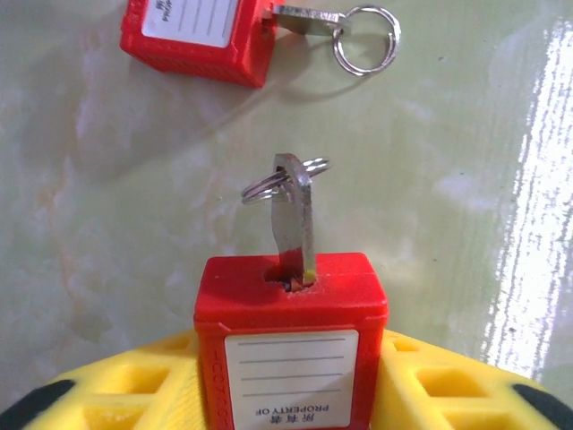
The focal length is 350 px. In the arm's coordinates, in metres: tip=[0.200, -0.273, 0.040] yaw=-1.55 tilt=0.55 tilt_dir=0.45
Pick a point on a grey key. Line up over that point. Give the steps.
Grey key: pixel (292, 224)
Spot straight below the gripper: (290, 324)
Error right in the picture ≈ 0.007 m
Error up in the picture ≈ 0.028 m
Picture right, in the arm's axes = (cos(yaw), sin(yaw)) = (cos(-1.55), sin(-1.55)) = (0.021, -1.000)
Picture up, in the arm's axes = (-sin(yaw), cos(yaw)) = (1.000, 0.021)
Move = error right × picture right + error up × picture up = 0.007 × (0.021, -1.000) + 0.028 × (1.000, 0.021) = (0.028, -0.006) m
Goal = tip + move = (0.200, -0.273) + (0.028, -0.006) = (0.228, -0.279) m
Length of the move = √(0.028² + (-0.006)²) = 0.029 m
Already lined up (within 0.02 m)? 0.029 ≥ 0.02, so no
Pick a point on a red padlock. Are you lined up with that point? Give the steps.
Red padlock: pixel (291, 358)
Spot straight below the gripper: (290, 324)
Error right in the picture ≈ 0.006 m
Error up in the picture ≈ 0.000 m
Picture right, in the arm's axes = (cos(yaw), sin(yaw)) = (cos(-1.55), sin(-1.55)) = (0.021, -1.000)
Picture up, in the arm's axes = (-sin(yaw), cos(yaw)) = (1.000, 0.021)
Move = error right × picture right + error up × picture up = 0.006 × (0.021, -1.000) + 0.000 × (1.000, 0.021) = (0.000, -0.006) m
Goal = tip + move = (0.200, -0.273) + (0.000, -0.006) = (0.200, -0.279) m
Length of the move = √(0.000² + (-0.006)²) = 0.006 m
Lined up (within 0.02 m)? 0.006 < 0.02, so yes
